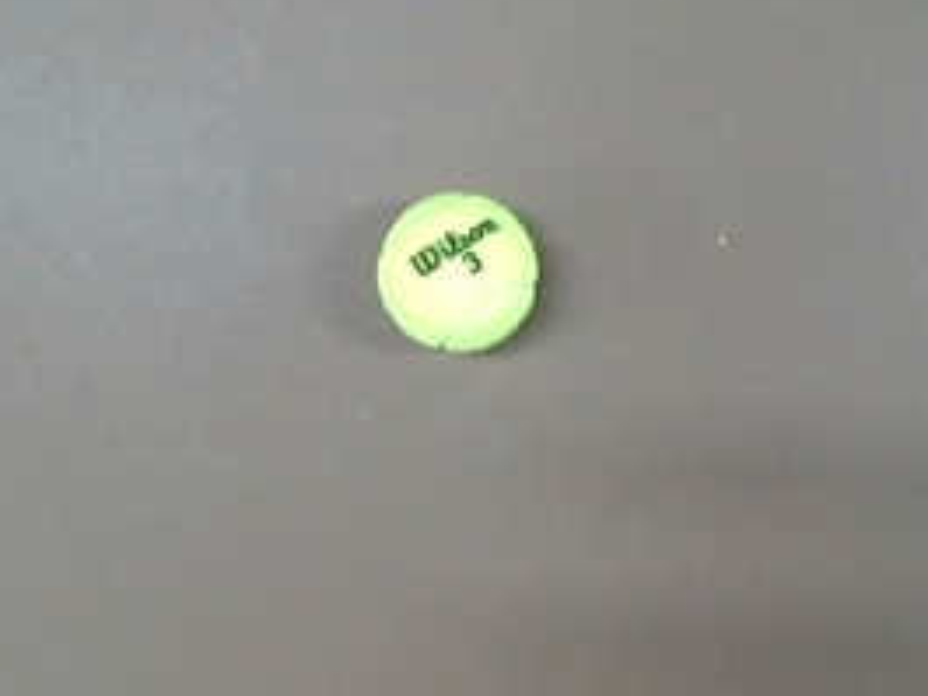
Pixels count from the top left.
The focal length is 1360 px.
Query: How much is the width of the tennis ball located at (456, 271)?
Result: 6.7 cm.
